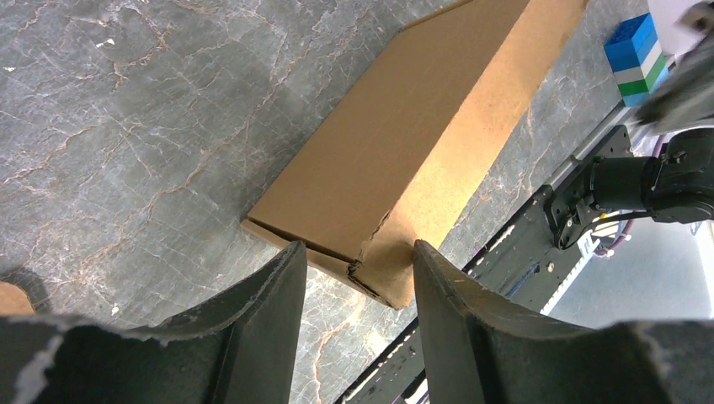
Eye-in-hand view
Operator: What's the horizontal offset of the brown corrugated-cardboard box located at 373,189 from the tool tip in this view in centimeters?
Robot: right by 0.7 centimetres
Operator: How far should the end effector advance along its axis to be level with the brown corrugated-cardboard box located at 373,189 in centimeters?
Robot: 2.6 centimetres
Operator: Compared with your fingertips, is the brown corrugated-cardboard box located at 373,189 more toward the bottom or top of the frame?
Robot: top
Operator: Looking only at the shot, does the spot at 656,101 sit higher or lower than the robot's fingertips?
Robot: higher
